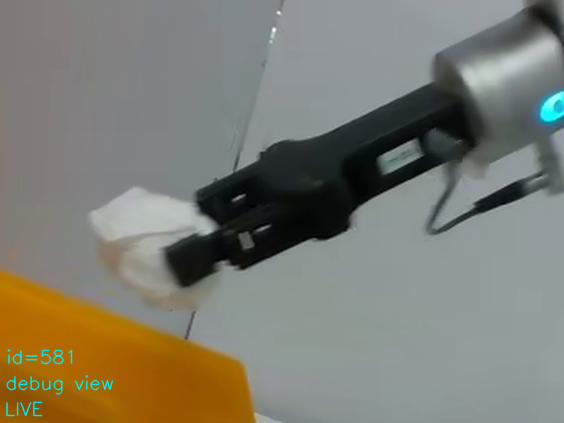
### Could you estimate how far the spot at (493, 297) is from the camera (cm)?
Approximately 84.6 cm.

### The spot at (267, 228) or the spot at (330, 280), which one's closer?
Should be the spot at (267, 228).

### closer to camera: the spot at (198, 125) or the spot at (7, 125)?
The closer one is the spot at (7, 125).

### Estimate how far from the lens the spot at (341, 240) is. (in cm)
I'd say 87.8 cm.

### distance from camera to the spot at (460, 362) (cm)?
Somewhere near 85.3 cm.

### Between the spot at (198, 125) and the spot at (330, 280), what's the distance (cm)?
18.0 cm or so.

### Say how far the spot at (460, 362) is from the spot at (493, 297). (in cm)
Approximately 6.2 cm.

